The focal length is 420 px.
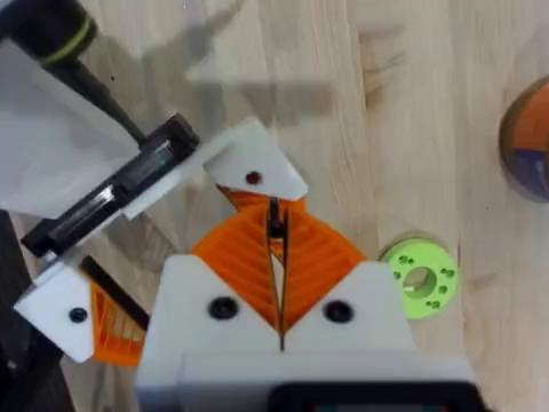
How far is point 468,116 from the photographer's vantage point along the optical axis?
1.417 feet

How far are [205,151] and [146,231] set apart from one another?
0.759 ft

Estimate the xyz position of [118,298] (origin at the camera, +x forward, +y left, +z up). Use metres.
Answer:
(0.258, 0.096, -0.057)

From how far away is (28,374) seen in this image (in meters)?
0.36

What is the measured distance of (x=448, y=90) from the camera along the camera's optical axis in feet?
1.39

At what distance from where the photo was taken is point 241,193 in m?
0.24

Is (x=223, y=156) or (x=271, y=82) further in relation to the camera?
(x=271, y=82)

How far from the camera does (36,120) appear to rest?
0.15m

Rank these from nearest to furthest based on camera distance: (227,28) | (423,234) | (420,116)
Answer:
1. (227,28)
2. (420,116)
3. (423,234)

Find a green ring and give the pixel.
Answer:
[420, 275]

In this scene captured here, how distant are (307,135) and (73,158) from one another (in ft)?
0.88

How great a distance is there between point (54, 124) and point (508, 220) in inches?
18.36

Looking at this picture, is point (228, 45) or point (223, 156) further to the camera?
point (228, 45)

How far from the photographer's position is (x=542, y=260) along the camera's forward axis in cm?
48.8

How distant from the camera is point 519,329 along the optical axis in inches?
20.00

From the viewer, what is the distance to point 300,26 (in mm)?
388

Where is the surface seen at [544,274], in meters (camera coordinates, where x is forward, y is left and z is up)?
(0.493, -0.317, -0.080)
